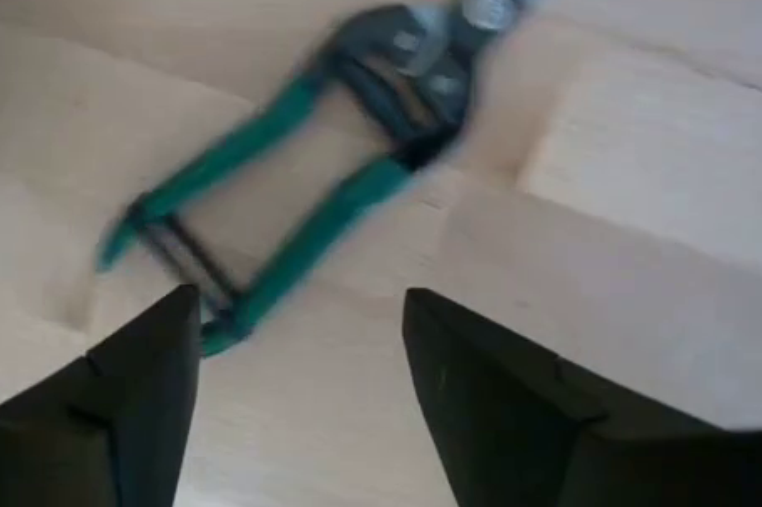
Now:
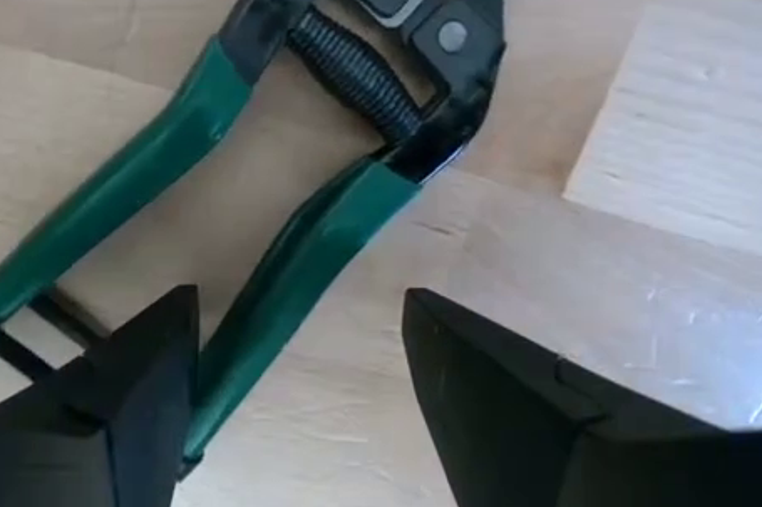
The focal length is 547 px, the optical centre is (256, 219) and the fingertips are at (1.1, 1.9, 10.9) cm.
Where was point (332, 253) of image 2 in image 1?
[354, 216]
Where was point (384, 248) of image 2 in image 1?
[392, 214]
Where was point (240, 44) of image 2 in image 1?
[310, 79]
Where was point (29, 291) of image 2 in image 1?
[165, 210]
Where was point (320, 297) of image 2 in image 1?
[344, 243]
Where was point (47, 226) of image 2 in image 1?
[181, 174]
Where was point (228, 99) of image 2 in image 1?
[298, 112]
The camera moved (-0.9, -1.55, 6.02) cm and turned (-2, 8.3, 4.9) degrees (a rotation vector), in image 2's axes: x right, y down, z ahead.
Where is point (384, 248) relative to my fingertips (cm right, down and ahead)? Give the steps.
Match in image 1: (392, 214)
Lens distortion: small
With the camera's turn undone = (392, 214) rotated by (2, -8.3, -4.9) degrees = (309, 187)
Disparity in x = 309 - 384 = -75 px
Pixels from centre = 309 - 256 = 53 px
Depth = (focal length × move right - pixels from centre × move ahead) / disparity = (547 × (-0.9) - 53 × 6.02) / (-75) = (-492.3 - 319.06) / (-75) = -811.36 / (-75) = 10.8 cm
Right of the camera = (x - centre x) × depth / focal length = (384 - 256) × 10.8 / 547 = 2.5 cm
Down from the camera = (y - centre y) × depth / focal length = (248 - 219) × 10.8 / 547 = 0.6 cm
Offset = (right, down, depth) - fingertips = (2.5, 0.6, 10.8) - (1.1, 1.9, 10.9) = (1.4, -1.3, -0.1) cm
Between the fingers? maybe
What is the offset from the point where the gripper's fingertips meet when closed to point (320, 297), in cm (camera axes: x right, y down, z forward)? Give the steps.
Match in image 1: (344, 243)
Lens distortion: small
With the camera's turn undone = (344, 243) rotated by (2, -8.3, -4.9) degrees = (265, 220)
Disparity in y = 220 - 297 = -77 px
Pixels from centre = 220 - 219 = 1 px
Depth = (focal length × move down - pixels from centre × move ahead) / disparity = (547 × (-1.55) - 1 × 6.02) / (-77) = (-847.85 - 6.02) / (-77) = -853.87 / (-77) = 11.1 cm
Right of the camera = (x - centre x) × depth / focal length = (320 - 256) × 11.1 / 547 = 1.3 cm
Down from the camera = (y - centre y) × depth / focal length = (297 - 219) × 11.1 / 547 = 1.6 cm
Offset = (right, down, depth) - fingertips = (1.3, 1.6, 11.1) - (1.1, 1.9, 10.9) = (0.2, -0.3, 0.2) cm
Between the fingers? yes
